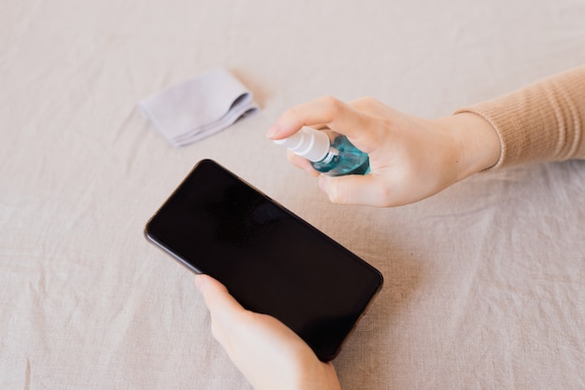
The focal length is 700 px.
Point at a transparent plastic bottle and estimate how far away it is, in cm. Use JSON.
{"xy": [327, 152], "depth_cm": 46.7}
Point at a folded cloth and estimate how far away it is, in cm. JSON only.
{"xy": [199, 106], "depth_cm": 60.4}
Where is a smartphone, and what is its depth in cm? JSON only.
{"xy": [264, 257], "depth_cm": 49.2}
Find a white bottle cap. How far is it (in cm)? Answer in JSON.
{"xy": [307, 144], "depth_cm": 45.2}
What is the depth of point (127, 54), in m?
0.639
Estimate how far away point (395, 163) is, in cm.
48.4
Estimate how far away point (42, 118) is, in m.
0.599
